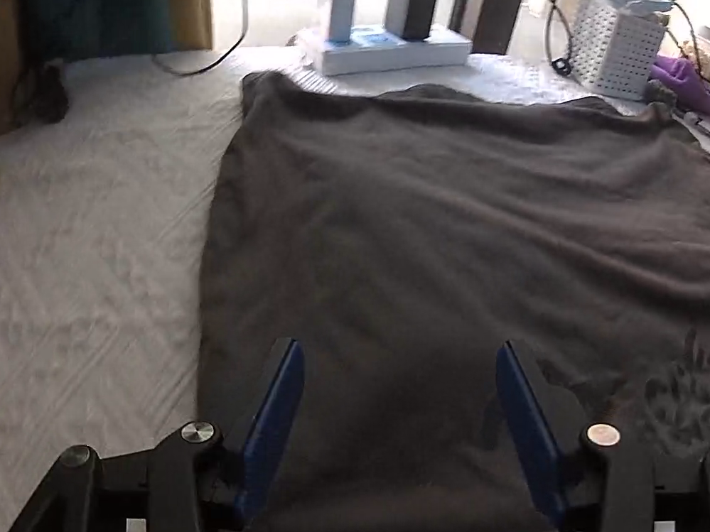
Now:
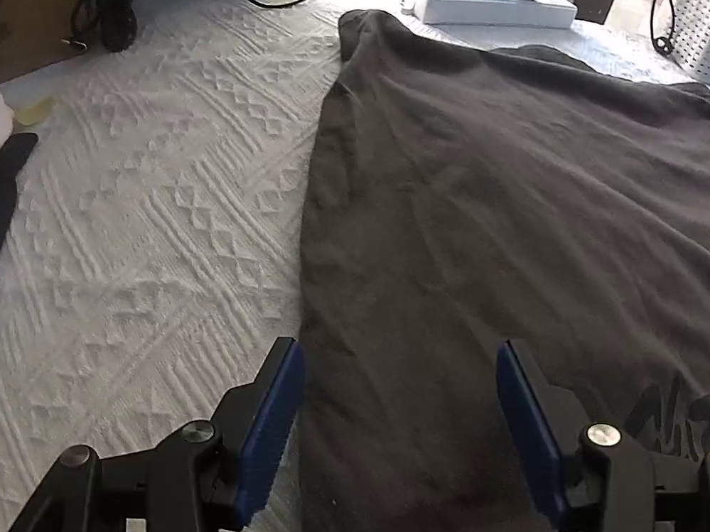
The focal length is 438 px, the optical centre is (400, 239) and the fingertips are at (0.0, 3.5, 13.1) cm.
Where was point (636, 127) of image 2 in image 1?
[522, 147]
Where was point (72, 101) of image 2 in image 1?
[15, 171]
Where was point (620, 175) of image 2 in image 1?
[497, 193]
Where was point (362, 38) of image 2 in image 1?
[256, 99]
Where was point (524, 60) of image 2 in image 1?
[410, 100]
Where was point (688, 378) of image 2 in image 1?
[562, 365]
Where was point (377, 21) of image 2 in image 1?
[270, 82]
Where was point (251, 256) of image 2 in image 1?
[163, 292]
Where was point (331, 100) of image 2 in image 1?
[227, 157]
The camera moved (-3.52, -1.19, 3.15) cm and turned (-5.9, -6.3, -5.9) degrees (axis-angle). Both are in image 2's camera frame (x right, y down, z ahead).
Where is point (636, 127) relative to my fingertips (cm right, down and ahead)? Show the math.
In image 1: (522, 147)
Lens distortion: too large to triangulate
Depth by eye: about 28.5 cm
Right of the camera: about 17.6 cm
Down from the camera: about -8.4 cm
Offset = (right, down, depth) - fingertips = (17.6, -8.4, 28.5) - (0.0, 3.5, 13.1) = (17.6, -11.9, 15.4) cm
Is that point where the fingertips would close? no
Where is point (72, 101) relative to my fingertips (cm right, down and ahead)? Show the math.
In image 1: (15, 171)
Lens distortion: too large to triangulate
Depth by eye: about 20.9 cm
Right of the camera: about -20.8 cm
Down from the camera: about -8.8 cm
Offset = (right, down, depth) - fingertips = (-20.8, -8.8, 20.9) - (0.0, 3.5, 13.1) = (-20.8, -12.3, 7.8) cm
Is that point where the fingertips would close? no
